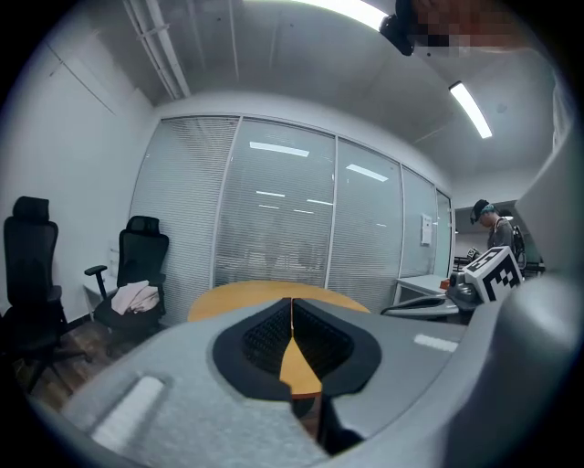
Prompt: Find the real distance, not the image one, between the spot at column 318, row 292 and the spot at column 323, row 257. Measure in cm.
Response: 42.8

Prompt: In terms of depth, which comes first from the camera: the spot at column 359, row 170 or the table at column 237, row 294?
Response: table at column 237, row 294

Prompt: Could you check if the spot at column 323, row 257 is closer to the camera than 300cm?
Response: yes

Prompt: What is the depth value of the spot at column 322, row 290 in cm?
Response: 107.5

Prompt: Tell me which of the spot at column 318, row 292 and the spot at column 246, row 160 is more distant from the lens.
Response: spot at column 246, row 160

